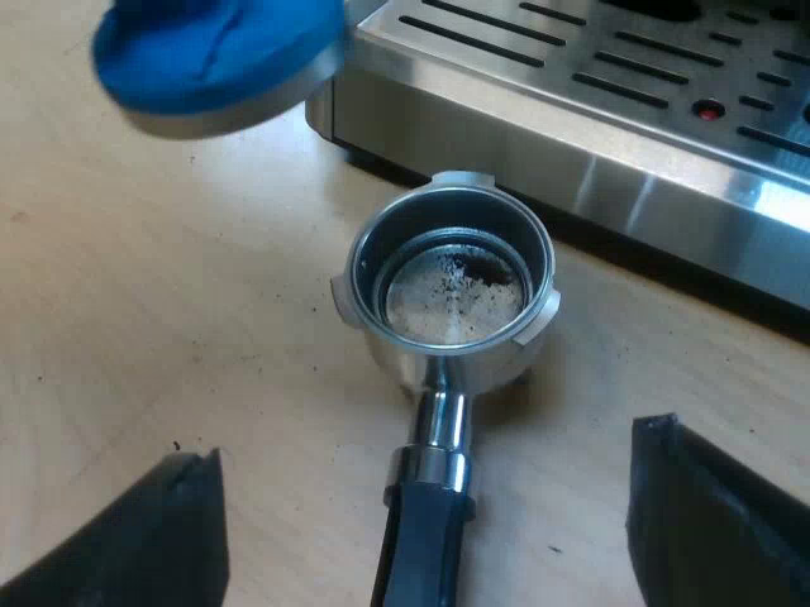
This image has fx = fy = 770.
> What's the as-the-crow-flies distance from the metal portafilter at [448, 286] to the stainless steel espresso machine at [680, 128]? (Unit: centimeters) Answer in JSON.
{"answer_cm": 9.7}
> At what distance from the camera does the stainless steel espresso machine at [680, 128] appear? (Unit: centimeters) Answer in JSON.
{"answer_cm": 26.0}
